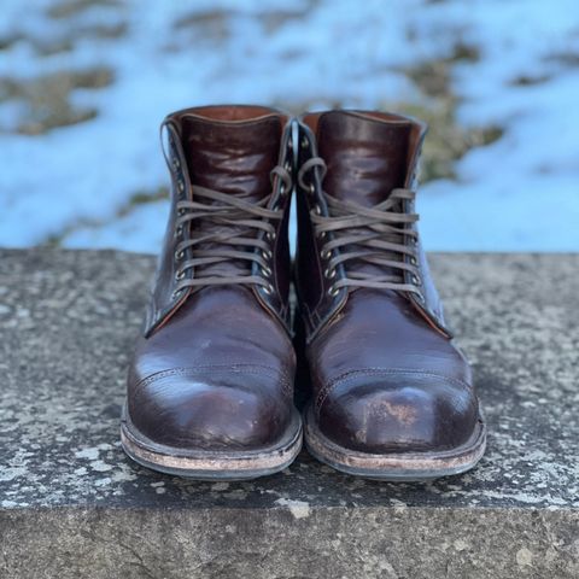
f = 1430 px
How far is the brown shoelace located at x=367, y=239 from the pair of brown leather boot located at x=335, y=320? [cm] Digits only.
6.7
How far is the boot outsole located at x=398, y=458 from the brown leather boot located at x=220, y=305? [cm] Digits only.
16.1
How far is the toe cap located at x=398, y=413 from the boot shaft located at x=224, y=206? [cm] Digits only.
20.9
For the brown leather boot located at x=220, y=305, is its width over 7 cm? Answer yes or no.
Yes.
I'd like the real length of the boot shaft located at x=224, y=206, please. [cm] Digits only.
16.8
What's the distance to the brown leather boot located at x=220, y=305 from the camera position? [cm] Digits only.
92.6
